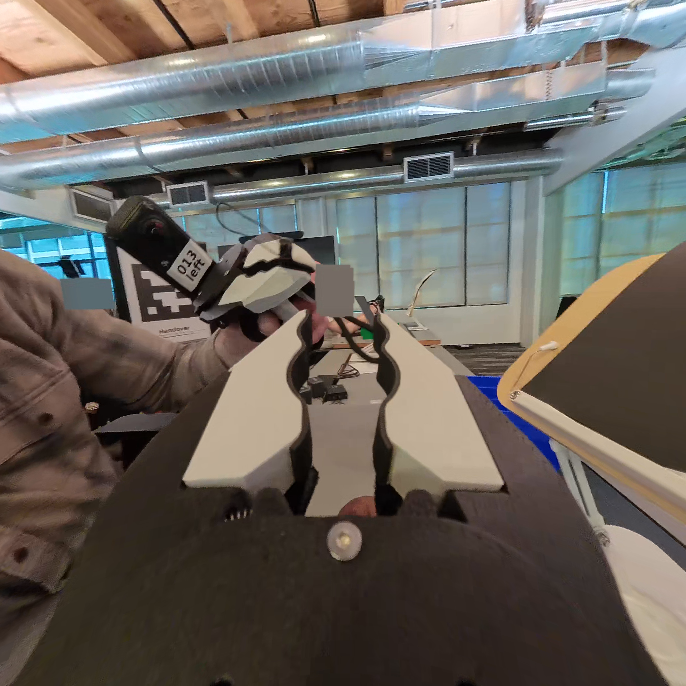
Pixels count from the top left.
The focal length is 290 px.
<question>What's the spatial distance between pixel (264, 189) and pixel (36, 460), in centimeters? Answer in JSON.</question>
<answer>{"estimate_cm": 496.9}</answer>
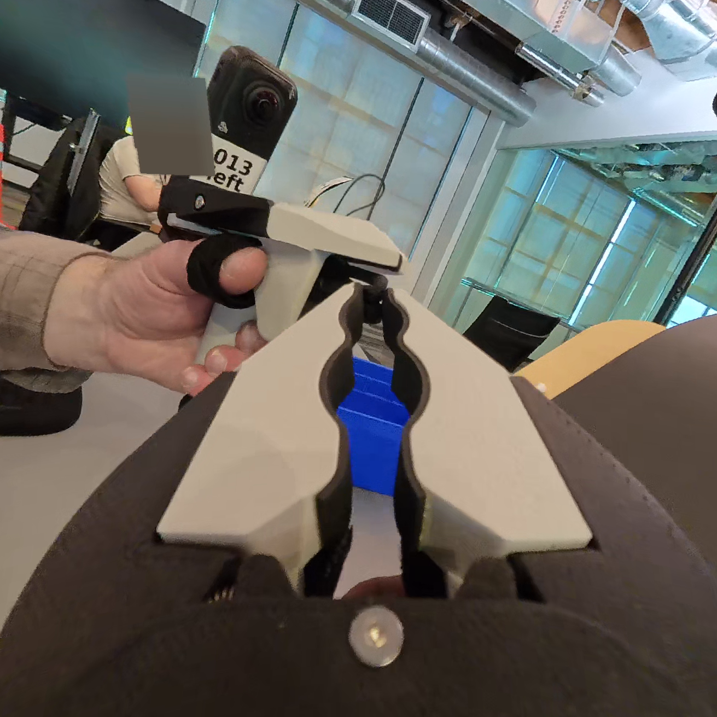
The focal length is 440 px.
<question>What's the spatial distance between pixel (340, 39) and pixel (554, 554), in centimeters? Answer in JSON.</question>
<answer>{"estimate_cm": 564.7}</answer>
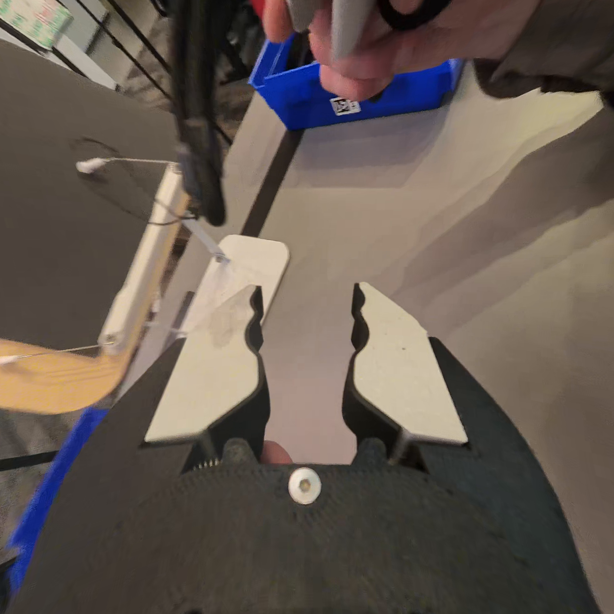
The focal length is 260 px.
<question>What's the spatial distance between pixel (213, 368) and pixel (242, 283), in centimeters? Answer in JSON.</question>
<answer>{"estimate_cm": 35.9}</answer>
